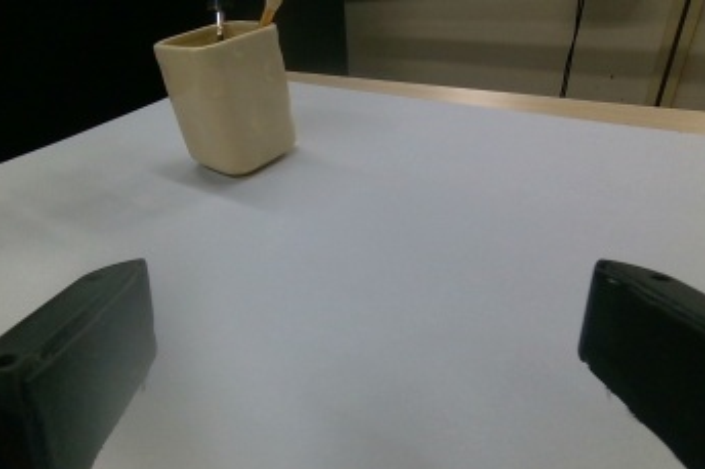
Input: how wide the cream square cup is?
A. 29.6 cm
B. 9.5 cm
C. 13.9 cm
D. 20.3 cm
Output: B. 9.5 cm
Input: What's the real length of the cream square cup, longest dimension?
A. 13.6 cm
B. 29.2 cm
Output: A. 13.6 cm
